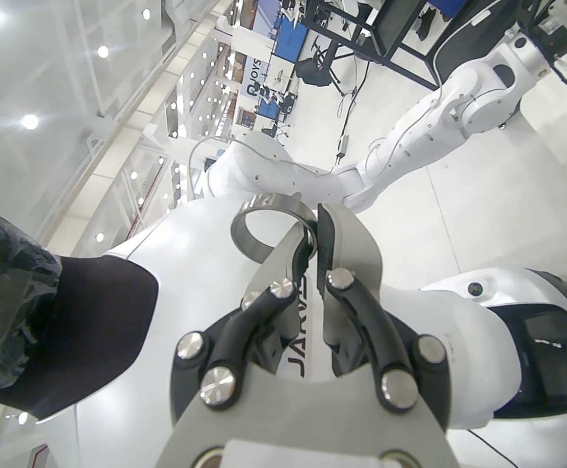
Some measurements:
the surface at (557, 228) distance to camera = 69.0 centimeters
d(the surface at (546, 29), the surface at (495, 52)) = 5.5 centimeters
the surface at (243, 343) distance to camera = 7.2 centimeters
the surface at (495, 52) distance to camera = 27.0 centimeters
camera depth of the surface at (547, 116) = 33.7 centimeters
the surface at (389, 200) z-depth = 160.4 centimeters
which farther the surface at (546, 29) vs the surface at (391, 259) = the surface at (391, 259)
